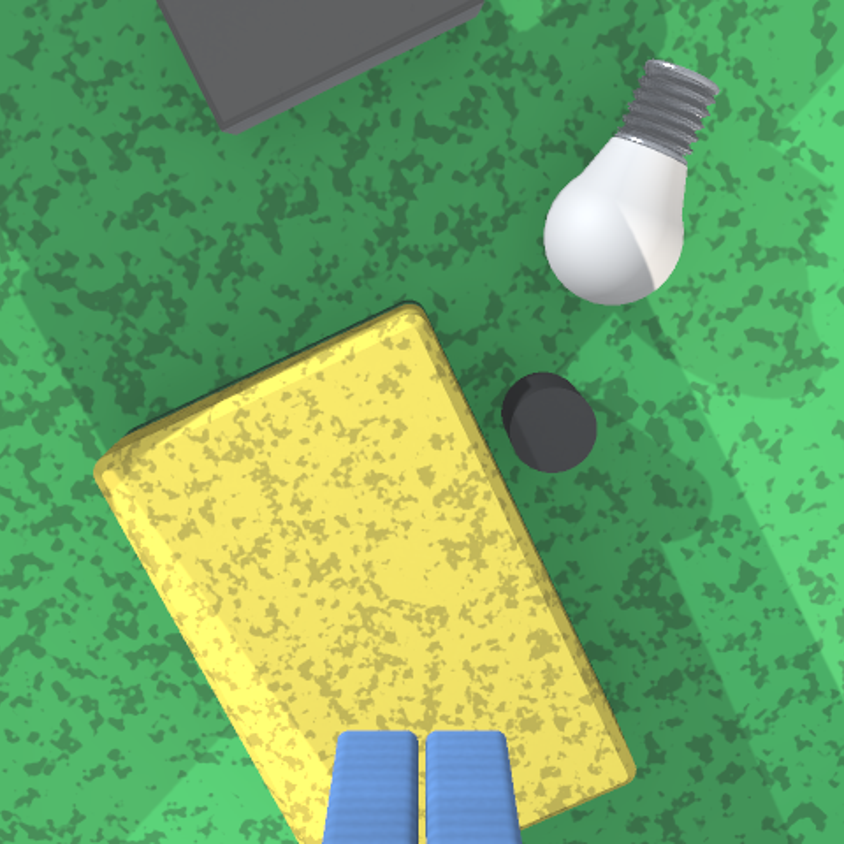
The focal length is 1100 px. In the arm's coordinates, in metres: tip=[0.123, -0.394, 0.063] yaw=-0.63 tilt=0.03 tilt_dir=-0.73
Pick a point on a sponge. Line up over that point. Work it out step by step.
Sponge: at (361, 570)
Going straight down, the gripper lands at: (412, 577)
Error right in the picture ≈ -0.010 m
Error up in the picture ≈ 0.002 m
Picture right, in the arm's axes = (cos(yaw), sin(yaw)) = (cos(-0.63), sin(-0.63)) = (0.808, -0.589)
Picture up, in the arm's axes = (-sin(yaw), cos(yaw)) = (0.589, 0.808)
Move = error right × picture right + error up × picture up = -0.010 × (0.808, -0.589) + 0.002 × (0.589, 0.808) = (-0.007, 0.008) m
Target = tip + move = (0.123, -0.394) + (-0.007, 0.008) = (0.116, -0.386) m
Distance to move = √((-0.007)² + 0.008²) = 0.011 m
Lined up to begin with (within 0.02 m)? 0.011 < 0.02, so yes
